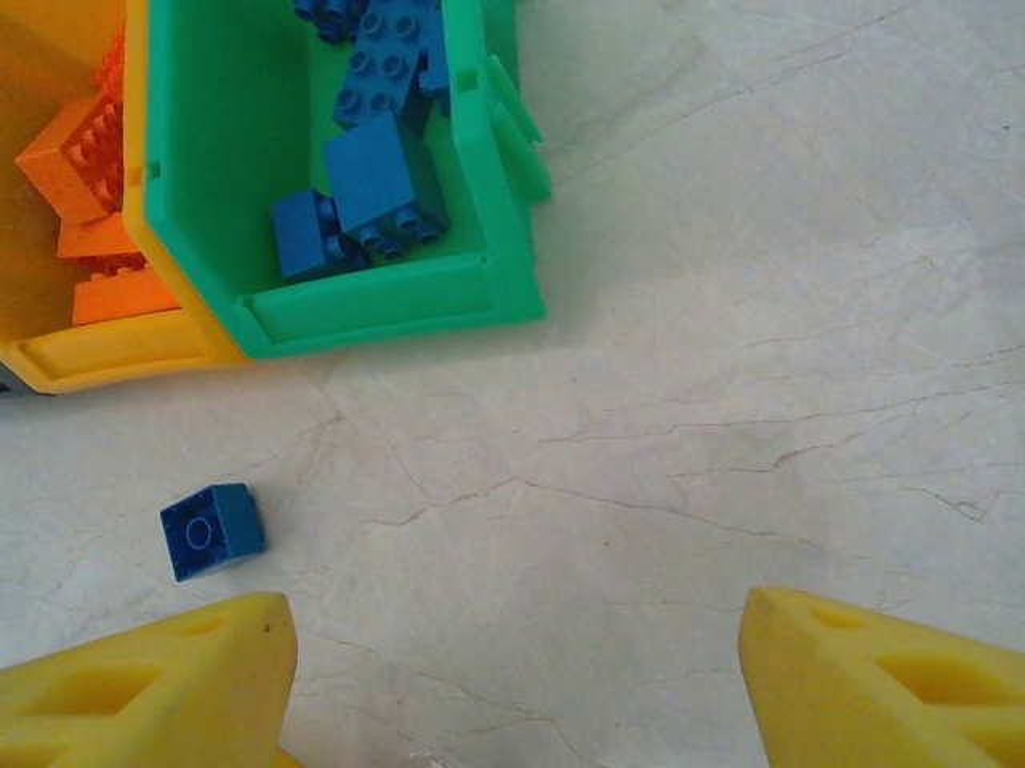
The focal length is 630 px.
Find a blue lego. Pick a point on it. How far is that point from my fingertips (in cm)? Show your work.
Where the fingertips would meet: pixel (515, 623), depth ≈ 9.3 cm
Blue lego: pixel (215, 527), depth ≈ 25.9 cm
Ahead = object depth - fingertip depth = 25.9 - 9.3 = 16.6 cm
Right of the fingertips ≈ -12.2 cm
Down from the fingertips ≈ 2.3 cm
Total distance = √(ahead² + right² + down²) = √(16.6² + (-12.2)² + 2.3²) = 20.7 cm
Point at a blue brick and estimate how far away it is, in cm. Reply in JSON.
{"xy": [314, 248], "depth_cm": 23.6}
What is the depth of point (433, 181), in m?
0.25
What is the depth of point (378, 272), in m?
0.21
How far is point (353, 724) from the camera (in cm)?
25.0
